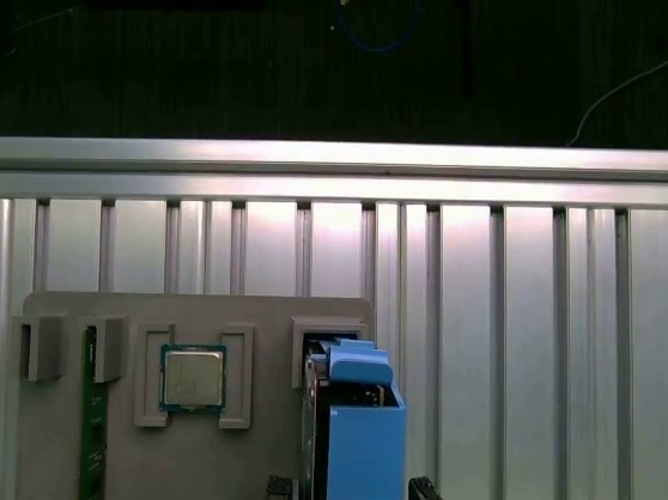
(1) Is the processor chip located at (193, 377)'s width under 2in?
[A] No
[B] Yes
Solution: B
(2) Which is closer: the processor chip located at (193, 377), the disk located at (360, 437)?
[A] the processor chip
[B] the disk
Solution: B
(3) Give the depth of the memory stick located at (87, 432) relative to the camera.
[A] 6in
[B] 25in
[C] 10in
[D] 16in
Solution: C
(4) need distance the disk located at (360, 437) to the memory stick located at (87, 432)
[A] 4in
[B] 2in
[C] 7in
[D] 1in
Solution: C
